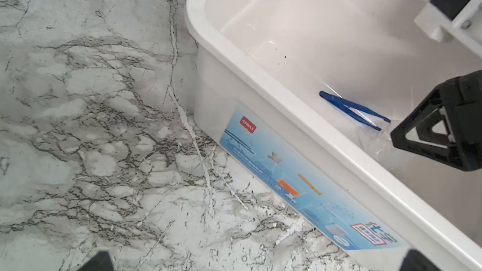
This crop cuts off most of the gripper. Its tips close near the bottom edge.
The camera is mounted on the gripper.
### fingertips to the bin at (300, 14), full move in tool frame pls
(A) left by 66 mm, up by 9 mm, forward by 344 mm
(B) right by 66 mm, up by 9 mm, forward by 344 mm
(B) right by 66 mm, up by 9 mm, forward by 344 mm

